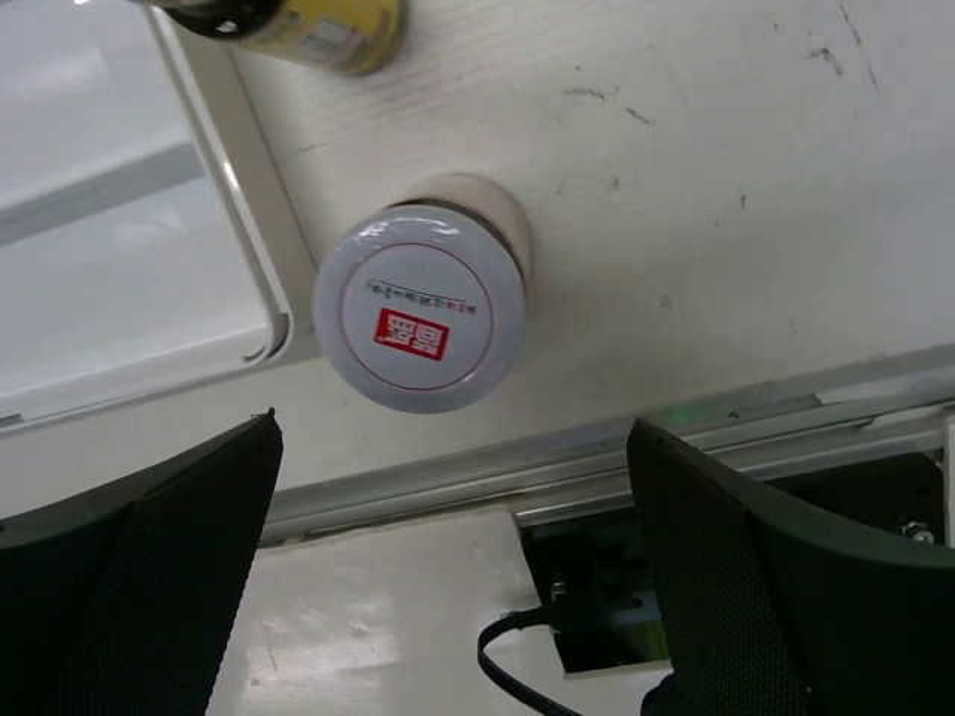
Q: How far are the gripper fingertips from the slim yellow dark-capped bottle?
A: 4.8 inches
